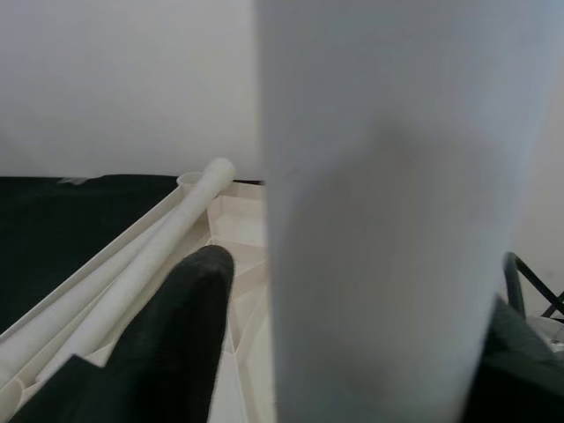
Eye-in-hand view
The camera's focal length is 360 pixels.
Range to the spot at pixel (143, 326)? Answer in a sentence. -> The distance between the lens and the spot at pixel (143, 326) is 72 mm.
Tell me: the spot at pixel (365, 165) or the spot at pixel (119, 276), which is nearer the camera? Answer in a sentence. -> The spot at pixel (365, 165) and the spot at pixel (119, 276) differ in depth, and the closer of them is the spot at pixel (365, 165).
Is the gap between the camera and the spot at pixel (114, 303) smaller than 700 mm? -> Yes.
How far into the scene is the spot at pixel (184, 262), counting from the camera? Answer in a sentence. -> In camera coordinates, the spot at pixel (184, 262) has a depth of 91 mm.
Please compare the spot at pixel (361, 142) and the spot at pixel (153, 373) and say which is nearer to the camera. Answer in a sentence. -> In this photo, of the spot at pixel (361, 142) and the spot at pixel (153, 373), the one closer to the camera is the spot at pixel (153, 373).
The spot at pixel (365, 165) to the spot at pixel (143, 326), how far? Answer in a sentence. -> The estimated distance from the spot at pixel (143, 326) to the spot at pixel (365, 165) is 56 mm.
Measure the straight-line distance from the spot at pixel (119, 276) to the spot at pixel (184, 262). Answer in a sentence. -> The Euclidean distance from the spot at pixel (119, 276) to the spot at pixel (184, 262) measures 341 mm.
